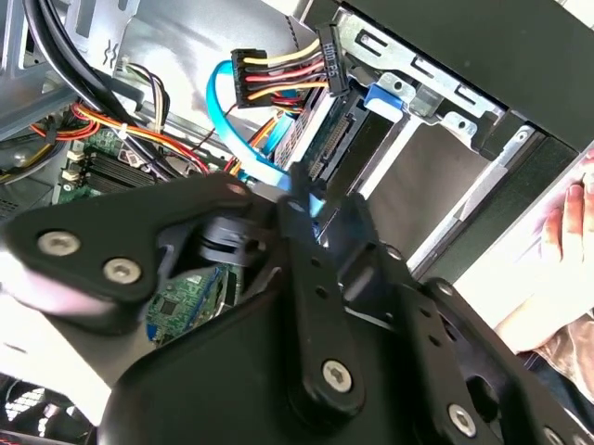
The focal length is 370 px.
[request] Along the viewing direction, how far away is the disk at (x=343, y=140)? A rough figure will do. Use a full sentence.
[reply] The range from the camera to the disk at (x=343, y=140) is 173 mm.
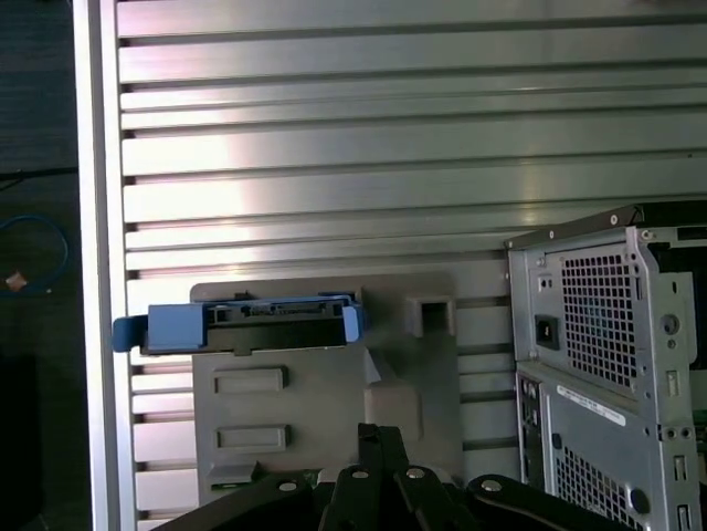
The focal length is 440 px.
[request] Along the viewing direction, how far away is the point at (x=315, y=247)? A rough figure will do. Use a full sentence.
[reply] The range from the camera to the point at (x=315, y=247) is 367 mm.
